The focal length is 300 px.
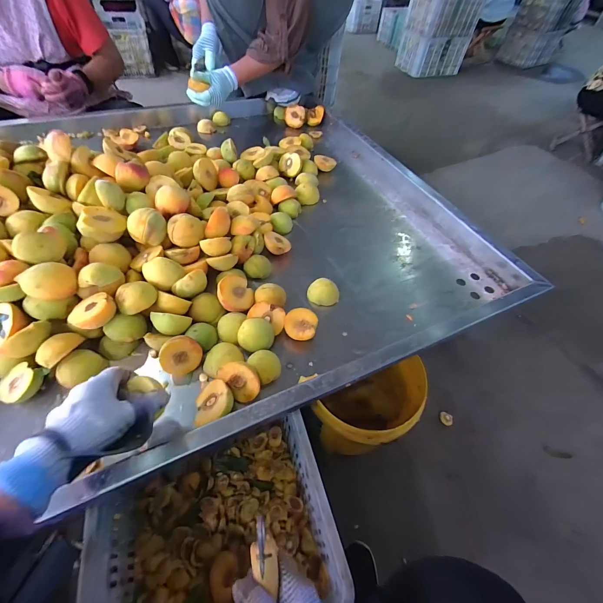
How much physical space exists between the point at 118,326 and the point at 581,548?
4.038 ft

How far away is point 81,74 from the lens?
1.02 meters

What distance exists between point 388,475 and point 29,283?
0.83 meters

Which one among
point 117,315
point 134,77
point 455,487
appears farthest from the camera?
point 134,77

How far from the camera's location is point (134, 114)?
3.328 feet

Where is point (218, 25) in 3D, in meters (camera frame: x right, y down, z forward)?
(-0.240, -0.795, 0.878)

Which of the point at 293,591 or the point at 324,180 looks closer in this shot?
the point at 293,591

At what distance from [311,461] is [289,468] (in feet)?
0.57

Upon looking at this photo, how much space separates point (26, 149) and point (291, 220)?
0.54 m

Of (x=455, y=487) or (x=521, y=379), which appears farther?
(x=521, y=379)

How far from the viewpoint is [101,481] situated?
345 mm

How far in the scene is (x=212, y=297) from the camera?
0.54m

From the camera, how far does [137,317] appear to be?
0.51 m

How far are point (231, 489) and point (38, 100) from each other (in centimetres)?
131.3

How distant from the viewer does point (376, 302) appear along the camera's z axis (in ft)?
2.00

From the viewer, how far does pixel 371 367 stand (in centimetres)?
45.5

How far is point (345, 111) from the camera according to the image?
2.36 m

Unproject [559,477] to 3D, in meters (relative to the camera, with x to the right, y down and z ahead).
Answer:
(0.721, 0.491, 0.851)

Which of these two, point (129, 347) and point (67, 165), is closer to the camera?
point (129, 347)

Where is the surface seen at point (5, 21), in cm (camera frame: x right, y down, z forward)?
(-86.5, -81.8, 89.1)

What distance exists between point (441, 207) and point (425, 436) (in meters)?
0.63

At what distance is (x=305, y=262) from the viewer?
66.1 centimetres

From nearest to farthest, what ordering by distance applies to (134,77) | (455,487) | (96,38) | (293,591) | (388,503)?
(293,591), (388,503), (455,487), (96,38), (134,77)
